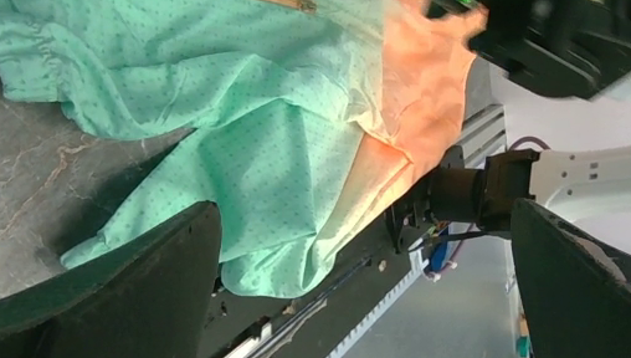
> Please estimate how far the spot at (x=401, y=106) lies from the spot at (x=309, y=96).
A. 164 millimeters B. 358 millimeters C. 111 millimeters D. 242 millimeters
A
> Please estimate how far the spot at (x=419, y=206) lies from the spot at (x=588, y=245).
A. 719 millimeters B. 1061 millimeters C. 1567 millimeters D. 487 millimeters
D
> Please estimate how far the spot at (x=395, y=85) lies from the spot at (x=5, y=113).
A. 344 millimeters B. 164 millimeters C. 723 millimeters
A
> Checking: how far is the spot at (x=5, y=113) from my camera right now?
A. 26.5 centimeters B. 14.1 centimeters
A
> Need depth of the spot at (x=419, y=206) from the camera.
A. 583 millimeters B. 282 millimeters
A
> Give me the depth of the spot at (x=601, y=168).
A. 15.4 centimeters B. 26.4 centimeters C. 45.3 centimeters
C
